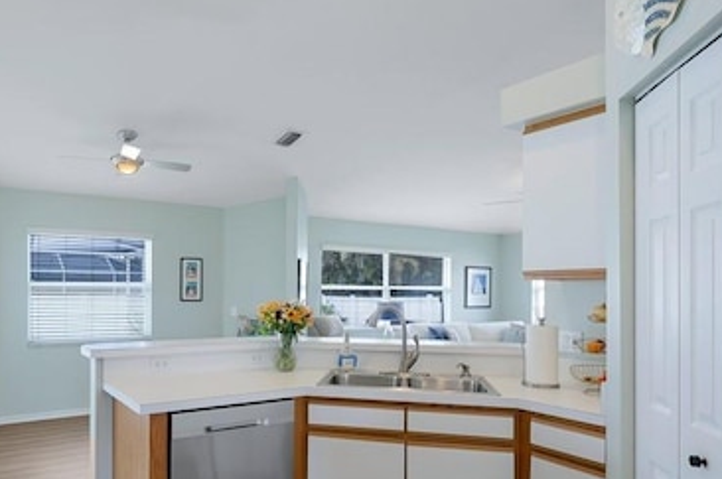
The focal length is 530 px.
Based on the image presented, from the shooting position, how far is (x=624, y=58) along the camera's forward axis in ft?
6.92

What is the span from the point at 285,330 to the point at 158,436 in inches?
43.0

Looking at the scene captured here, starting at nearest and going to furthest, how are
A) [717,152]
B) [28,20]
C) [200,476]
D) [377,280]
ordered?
[717,152]
[200,476]
[28,20]
[377,280]

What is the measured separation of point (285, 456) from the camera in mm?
2368

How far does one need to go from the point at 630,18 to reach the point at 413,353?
178 centimetres

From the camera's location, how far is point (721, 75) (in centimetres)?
163

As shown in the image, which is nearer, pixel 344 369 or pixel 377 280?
pixel 344 369

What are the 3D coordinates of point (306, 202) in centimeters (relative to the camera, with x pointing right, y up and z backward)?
(-67, 40, -608)

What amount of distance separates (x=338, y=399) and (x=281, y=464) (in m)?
0.41

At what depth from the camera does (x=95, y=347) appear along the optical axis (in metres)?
2.42

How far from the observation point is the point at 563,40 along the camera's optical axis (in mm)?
3408

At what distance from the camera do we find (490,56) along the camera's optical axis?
3.51m

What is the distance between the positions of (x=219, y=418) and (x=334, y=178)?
12.2ft

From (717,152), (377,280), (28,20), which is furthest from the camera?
(377,280)

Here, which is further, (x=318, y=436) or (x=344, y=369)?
(x=344, y=369)

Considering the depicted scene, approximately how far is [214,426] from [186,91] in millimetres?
2311

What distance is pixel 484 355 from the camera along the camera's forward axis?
3.02 metres

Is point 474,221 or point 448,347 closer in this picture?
point 448,347

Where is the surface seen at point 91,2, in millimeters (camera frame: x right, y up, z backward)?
(-1360, 1179, -2565)

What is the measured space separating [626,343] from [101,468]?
7.67 feet

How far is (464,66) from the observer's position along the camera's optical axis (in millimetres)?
3598

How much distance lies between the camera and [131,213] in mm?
5804

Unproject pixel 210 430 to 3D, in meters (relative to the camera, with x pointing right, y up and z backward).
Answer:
(-0.66, -0.83, -2.12)
